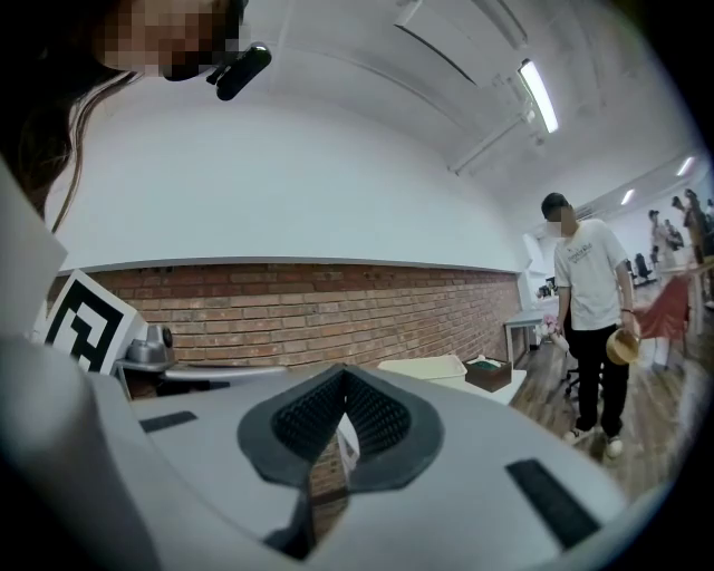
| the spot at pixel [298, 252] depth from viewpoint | 71.9 centimeters |
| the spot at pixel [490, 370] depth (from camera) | 50.8 centimeters |
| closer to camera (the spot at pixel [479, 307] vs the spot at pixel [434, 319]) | the spot at pixel [434, 319] |
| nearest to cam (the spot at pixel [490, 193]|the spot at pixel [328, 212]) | the spot at pixel [328, 212] |
